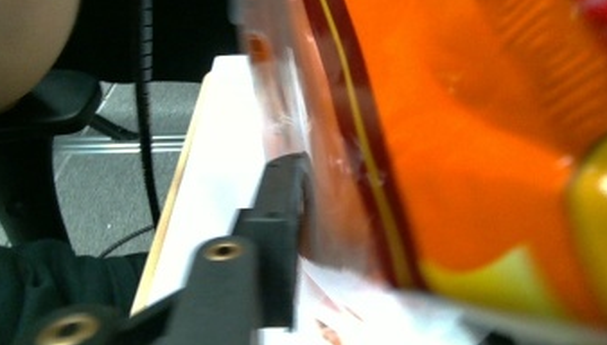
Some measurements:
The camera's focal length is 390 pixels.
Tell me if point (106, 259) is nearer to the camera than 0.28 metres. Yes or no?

no

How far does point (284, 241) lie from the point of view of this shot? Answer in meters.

0.077

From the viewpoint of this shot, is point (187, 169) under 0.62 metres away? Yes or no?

yes

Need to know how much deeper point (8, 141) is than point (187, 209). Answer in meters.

0.072

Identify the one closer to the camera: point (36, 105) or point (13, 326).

point (13, 326)

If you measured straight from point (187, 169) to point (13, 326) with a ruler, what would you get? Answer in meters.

0.153

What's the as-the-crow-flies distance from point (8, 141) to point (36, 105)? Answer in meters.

0.040

